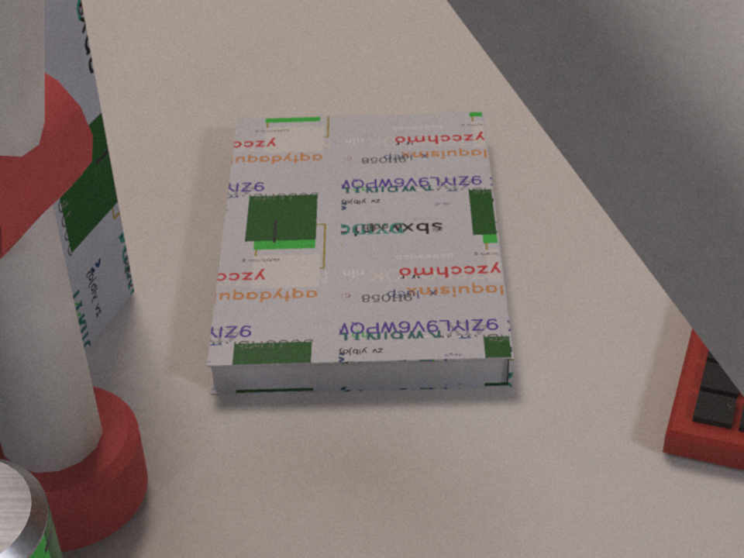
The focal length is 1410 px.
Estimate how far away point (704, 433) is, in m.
0.58
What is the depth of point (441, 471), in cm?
59.0
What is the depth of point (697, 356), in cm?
61.9
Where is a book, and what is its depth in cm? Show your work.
Location: (360, 258)
Edge pixels: (220, 257), (500, 249)
Size in pixels = sqrt((500 - 220)^2 + (257 - 249)^2) = 280 px
Real size: about 13.4 cm
Distance = focal length * real size / size in pixels = 1410 * 13.4 / 280 = 67.5 cm
